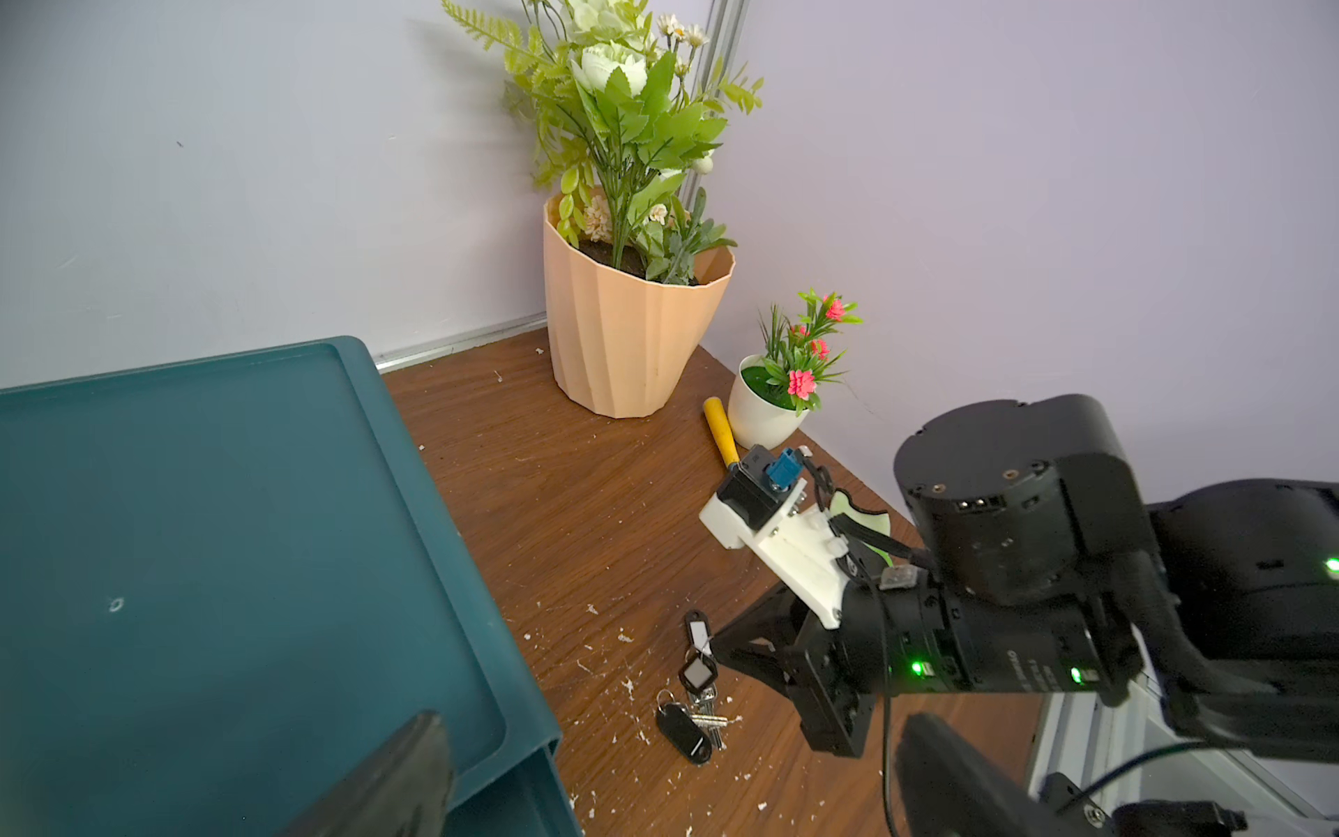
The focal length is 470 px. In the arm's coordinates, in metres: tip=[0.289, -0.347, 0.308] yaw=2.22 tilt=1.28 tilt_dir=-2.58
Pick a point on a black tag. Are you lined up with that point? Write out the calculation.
Black tag: at (676, 725)
Where the gripper would land if it went straight down: (610, 801)
Error right in the picture ≈ 0.084 m
Error up in the picture ≈ 0.091 m
Picture right, in the arm's axes = (cos(yaw), sin(yaw)) = (cos(2.22), sin(2.22)) = (-0.605, 0.797)
Picture up, in the arm's axes = (-sin(yaw), cos(yaw)) = (-0.797, -0.605)
Move = error right × picture right + error up × picture up = 0.084 × (-0.605, 0.797) + 0.091 × (-0.797, -0.605) = (-0.123, 0.012) m
New position = tip + move = (0.289, -0.347) + (-0.123, 0.012) = (0.166, -0.335) m
Distance to move = √((-0.123)² + 0.012²) = 0.124 m
Lined up (within 0.02 m)? 0.124 ≥ 0.02, so no
